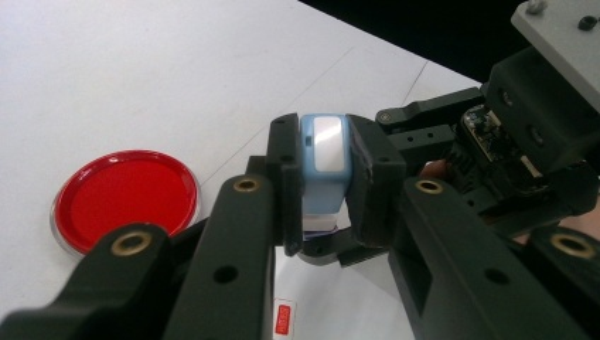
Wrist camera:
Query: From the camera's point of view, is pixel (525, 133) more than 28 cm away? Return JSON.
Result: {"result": false}
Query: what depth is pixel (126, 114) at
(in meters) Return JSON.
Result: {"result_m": 0.242}
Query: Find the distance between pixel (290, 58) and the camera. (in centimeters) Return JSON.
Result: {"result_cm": 35.1}
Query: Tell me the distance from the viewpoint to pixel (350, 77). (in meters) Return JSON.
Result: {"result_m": 0.354}
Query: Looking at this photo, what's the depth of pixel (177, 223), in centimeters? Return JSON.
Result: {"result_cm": 18.0}
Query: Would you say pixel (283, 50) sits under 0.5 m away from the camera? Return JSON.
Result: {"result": true}
